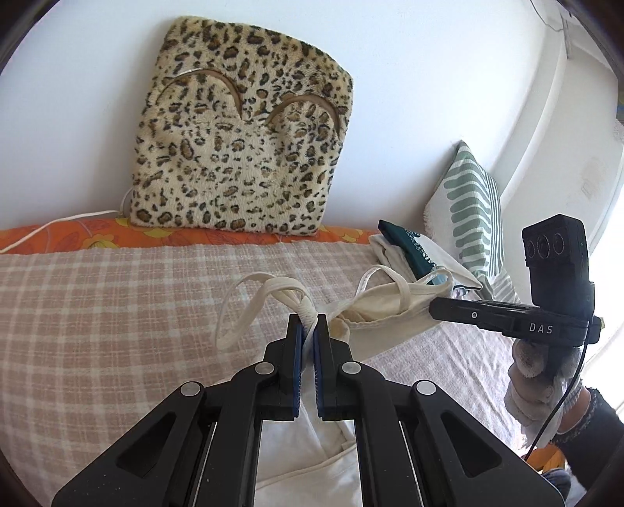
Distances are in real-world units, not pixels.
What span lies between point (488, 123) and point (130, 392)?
1.28 meters

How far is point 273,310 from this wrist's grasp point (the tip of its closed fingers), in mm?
182

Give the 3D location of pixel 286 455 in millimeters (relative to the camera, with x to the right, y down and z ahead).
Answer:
(-19, 174, 160)

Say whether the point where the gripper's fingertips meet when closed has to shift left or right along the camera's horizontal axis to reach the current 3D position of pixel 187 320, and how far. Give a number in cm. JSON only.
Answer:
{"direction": "left", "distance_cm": 13.5}

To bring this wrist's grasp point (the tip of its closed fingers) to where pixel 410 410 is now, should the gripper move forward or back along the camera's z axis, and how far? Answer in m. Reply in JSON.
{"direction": "back", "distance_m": 0.070}

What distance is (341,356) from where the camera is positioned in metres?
0.09

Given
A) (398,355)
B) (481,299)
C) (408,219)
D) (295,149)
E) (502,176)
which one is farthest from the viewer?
(502,176)

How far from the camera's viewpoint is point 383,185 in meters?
0.65

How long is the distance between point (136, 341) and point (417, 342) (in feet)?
1.31

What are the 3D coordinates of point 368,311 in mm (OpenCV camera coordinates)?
(43, 36, 164)

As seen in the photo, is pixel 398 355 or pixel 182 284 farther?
pixel 398 355

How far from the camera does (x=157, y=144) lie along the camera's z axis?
0.28 m

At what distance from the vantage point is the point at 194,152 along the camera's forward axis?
307mm

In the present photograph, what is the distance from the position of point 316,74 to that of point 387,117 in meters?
0.26

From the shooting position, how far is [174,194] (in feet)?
1.06

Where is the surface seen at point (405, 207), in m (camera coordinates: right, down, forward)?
(0.334, -0.178, 0.762)

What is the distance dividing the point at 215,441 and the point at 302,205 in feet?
1.36

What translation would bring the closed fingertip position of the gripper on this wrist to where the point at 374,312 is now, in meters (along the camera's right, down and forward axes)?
(0.048, 0.003, 0.034)

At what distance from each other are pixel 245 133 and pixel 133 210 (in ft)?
0.71

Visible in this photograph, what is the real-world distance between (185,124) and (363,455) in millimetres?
393

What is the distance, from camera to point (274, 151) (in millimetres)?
376

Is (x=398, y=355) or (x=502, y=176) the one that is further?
(x=502, y=176)

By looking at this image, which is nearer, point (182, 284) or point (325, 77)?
point (182, 284)

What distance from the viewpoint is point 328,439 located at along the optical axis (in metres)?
0.19

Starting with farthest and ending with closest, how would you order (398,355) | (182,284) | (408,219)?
1. (408,219)
2. (398,355)
3. (182,284)

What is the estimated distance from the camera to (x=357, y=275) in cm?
43.8

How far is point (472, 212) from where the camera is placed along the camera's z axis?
0.69m
